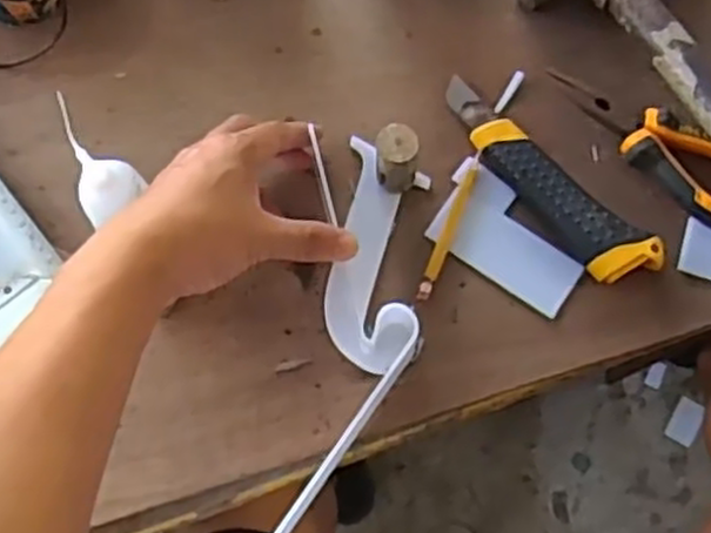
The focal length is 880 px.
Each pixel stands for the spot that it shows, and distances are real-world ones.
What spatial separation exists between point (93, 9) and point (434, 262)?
290 mm

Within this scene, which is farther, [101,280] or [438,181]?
[438,181]

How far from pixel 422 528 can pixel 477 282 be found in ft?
2.562

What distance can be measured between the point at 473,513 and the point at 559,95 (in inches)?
32.01

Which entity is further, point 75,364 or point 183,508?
point 183,508

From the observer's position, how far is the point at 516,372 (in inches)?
20.88

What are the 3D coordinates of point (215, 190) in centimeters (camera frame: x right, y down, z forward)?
(-7.1, -3.9, 44.4)

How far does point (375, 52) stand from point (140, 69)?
0.516ft

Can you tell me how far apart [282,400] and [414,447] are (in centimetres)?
76.9

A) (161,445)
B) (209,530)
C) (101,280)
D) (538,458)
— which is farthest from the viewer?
(538,458)

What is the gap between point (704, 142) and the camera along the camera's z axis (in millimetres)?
526

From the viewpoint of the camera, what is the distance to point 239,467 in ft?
1.658

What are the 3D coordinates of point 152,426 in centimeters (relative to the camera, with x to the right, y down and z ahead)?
(-11.8, 9.3, 51.6)

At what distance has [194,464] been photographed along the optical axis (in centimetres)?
51.1

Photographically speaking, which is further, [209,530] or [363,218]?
[209,530]

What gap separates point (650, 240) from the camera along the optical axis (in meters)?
0.518

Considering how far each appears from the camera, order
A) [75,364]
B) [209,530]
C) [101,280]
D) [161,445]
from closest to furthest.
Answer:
1. [75,364]
2. [101,280]
3. [161,445]
4. [209,530]

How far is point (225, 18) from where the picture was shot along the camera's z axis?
1.932 ft

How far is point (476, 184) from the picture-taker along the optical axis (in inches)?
21.51

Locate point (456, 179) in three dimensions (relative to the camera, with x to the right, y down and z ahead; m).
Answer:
(0.063, -0.055, 0.550)

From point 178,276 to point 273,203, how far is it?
0.135m

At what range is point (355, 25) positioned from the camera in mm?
581

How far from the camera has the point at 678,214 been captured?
0.537 m
